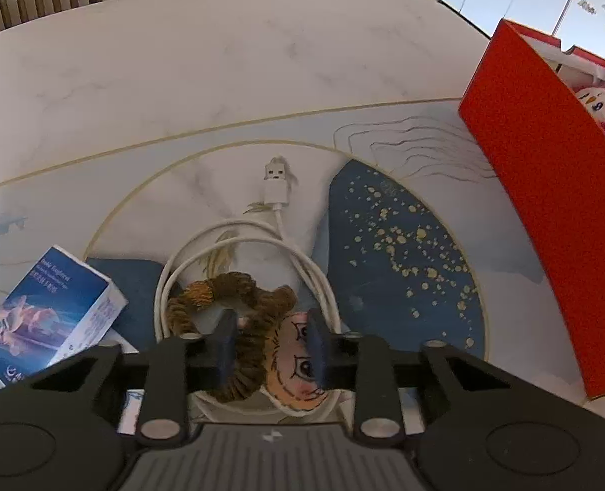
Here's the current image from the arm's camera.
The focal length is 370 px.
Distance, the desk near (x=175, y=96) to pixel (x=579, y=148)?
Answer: 12.3 inches
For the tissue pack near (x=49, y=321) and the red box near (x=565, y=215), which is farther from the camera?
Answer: the red box
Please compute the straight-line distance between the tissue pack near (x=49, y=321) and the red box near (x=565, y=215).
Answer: 12.7 inches
